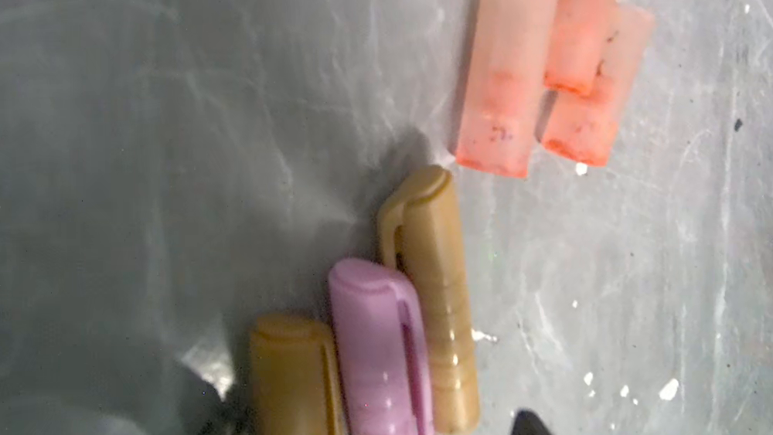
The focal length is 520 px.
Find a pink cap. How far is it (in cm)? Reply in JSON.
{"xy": [381, 394], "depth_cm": 10.2}
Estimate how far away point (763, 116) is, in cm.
20.4
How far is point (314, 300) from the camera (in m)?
0.10
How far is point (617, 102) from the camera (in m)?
0.12
